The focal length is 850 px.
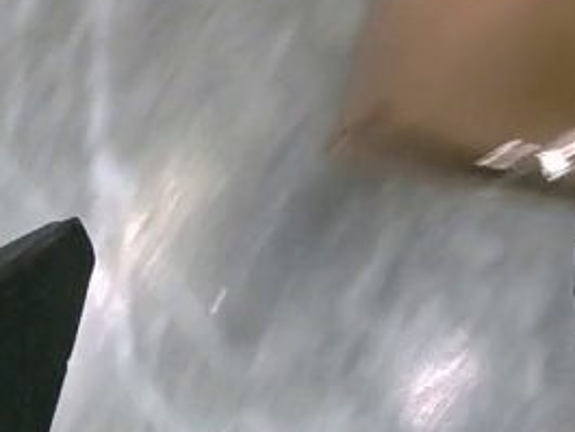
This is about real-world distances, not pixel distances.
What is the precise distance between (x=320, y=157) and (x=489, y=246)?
0.070 metres

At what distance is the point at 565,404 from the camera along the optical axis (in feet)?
1.020

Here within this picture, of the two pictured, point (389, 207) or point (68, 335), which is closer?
point (68, 335)

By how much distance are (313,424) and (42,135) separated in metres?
0.142

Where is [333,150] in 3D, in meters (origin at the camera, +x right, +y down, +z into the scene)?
(0.017, -0.024, 0.307)

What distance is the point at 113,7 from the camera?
1.004ft

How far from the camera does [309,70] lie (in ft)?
1.004

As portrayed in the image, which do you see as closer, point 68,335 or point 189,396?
point 68,335

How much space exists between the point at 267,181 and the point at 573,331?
0.125 meters

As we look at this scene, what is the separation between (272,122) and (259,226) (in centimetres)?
3.8

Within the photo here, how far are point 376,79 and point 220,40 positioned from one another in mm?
58

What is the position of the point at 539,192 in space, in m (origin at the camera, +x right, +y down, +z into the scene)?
(0.093, -0.009, 0.307)

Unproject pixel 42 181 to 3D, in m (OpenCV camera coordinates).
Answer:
(-0.086, -0.013, 0.310)

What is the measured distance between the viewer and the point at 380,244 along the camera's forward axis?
1.013ft

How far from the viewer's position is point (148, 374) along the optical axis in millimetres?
313

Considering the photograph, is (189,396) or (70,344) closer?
(70,344)

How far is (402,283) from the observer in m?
0.309

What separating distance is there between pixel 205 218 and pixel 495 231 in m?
0.106

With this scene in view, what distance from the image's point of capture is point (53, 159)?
30.9cm

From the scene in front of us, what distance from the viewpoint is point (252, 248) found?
310 mm

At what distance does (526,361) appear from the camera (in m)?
0.310
